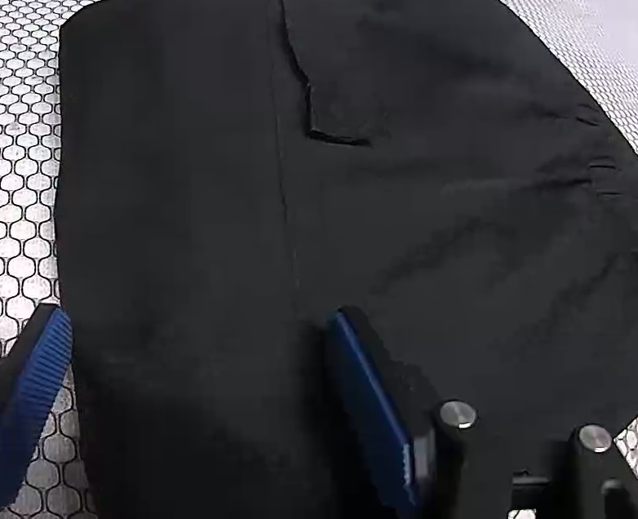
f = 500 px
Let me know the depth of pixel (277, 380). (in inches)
The depth is 6.2 in.
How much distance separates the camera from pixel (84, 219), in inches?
Somewhere near 6.8 in.
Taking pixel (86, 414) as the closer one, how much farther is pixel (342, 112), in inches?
About 3.7 in.
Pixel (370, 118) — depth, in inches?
Somewhere near 9.4 in.
